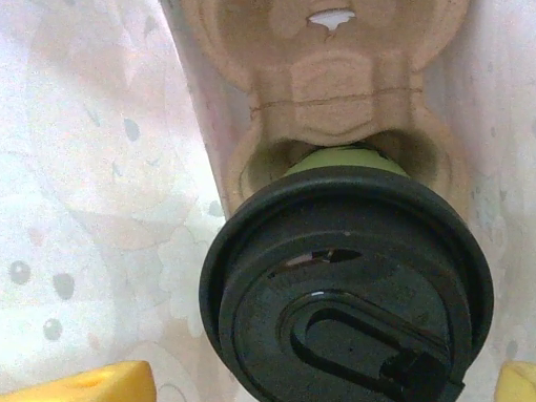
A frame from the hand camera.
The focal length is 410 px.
If the camera focused exactly on the black lid at (343,309), would the cardboard carrier at (332,78) be blurred because it lies in front of the focus or behind the focus?

behind the focus

If this scene were split into depth-ordered layers for compositing, would the layer for the cardboard carrier at (332,78) sit below the layer for the black lid at (343,309)?

yes

When a scanner sweeps this picture from top to bottom, does it reach the cardboard carrier at (332,78) earlier than the black lid at (343,309)?

yes

